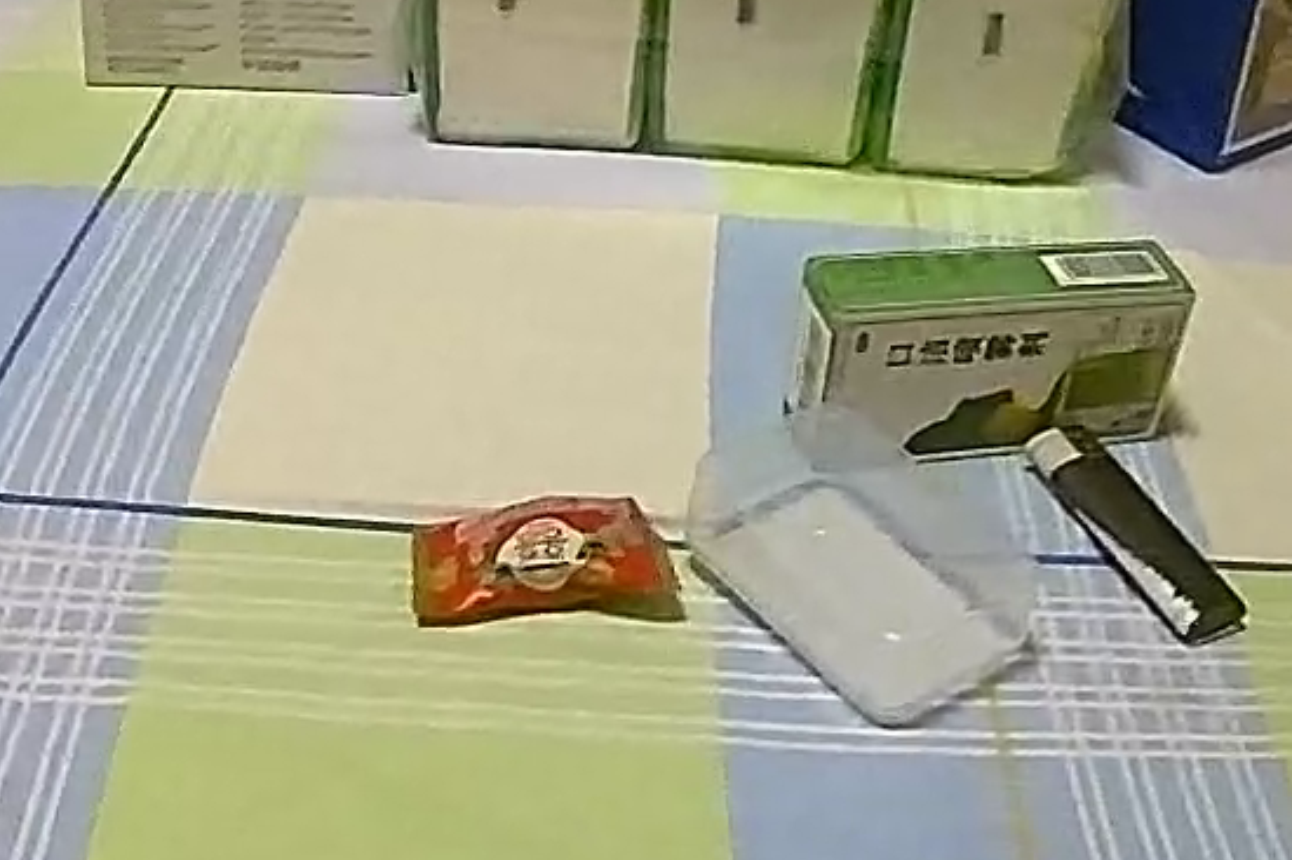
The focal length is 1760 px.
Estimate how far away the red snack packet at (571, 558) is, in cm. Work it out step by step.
Actual span ≈ 6.9 cm
Edge pixels: (410, 565), (668, 554)
Span in pixels = √((668 - 410)² + (565 - 554)²) = 258 px
Distance = focal length · actual span / span in pixels = 1760 · 6.9 / 258 = 47.1 cm
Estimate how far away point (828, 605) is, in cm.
47.3
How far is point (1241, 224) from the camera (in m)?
0.663
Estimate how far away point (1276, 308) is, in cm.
61.7
